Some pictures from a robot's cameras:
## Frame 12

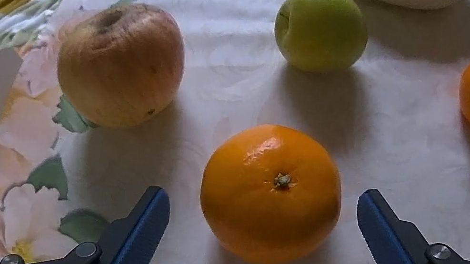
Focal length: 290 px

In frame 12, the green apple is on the right.
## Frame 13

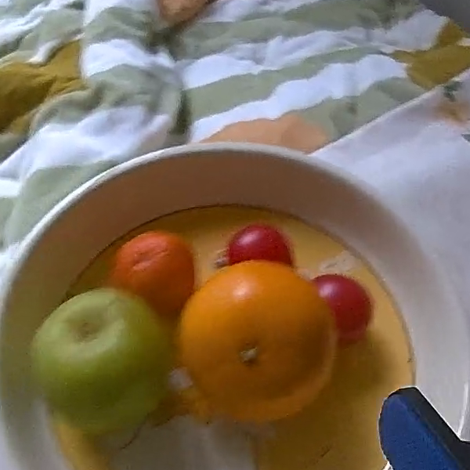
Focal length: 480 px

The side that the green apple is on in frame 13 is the left.
